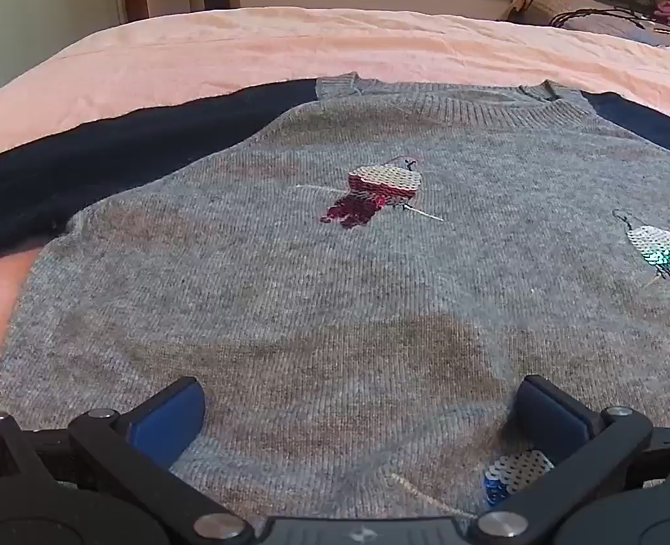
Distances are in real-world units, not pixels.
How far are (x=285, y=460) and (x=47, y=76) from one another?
41.5 centimetres

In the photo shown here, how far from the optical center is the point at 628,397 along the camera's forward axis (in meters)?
0.126

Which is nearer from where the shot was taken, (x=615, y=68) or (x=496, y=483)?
(x=496, y=483)

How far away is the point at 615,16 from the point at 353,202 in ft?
3.498

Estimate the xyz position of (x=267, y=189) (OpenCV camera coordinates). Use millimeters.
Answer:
(-29, -36, 207)

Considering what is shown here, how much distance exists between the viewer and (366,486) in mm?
117

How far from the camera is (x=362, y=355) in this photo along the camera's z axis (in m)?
0.148

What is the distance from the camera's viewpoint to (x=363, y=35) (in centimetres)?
40.1

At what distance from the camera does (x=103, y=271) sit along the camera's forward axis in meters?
0.176

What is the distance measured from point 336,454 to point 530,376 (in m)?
0.058

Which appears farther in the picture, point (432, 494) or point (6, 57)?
point (6, 57)

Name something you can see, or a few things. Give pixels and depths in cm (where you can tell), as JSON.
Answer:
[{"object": "small knitted sweater", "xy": [368, 289], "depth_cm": 16.5}, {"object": "ribbed round collar", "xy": [451, 105]}, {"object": "pink sheet", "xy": [238, 44], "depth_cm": 38.8}]

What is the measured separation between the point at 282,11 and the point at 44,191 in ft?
1.311

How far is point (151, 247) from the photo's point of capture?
0.605 feet

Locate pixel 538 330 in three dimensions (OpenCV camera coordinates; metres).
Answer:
(0.067, 0.019, 0.149)

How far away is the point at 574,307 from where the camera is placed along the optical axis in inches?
6.18

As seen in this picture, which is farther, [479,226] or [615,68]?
[615,68]

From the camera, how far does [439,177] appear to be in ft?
0.694
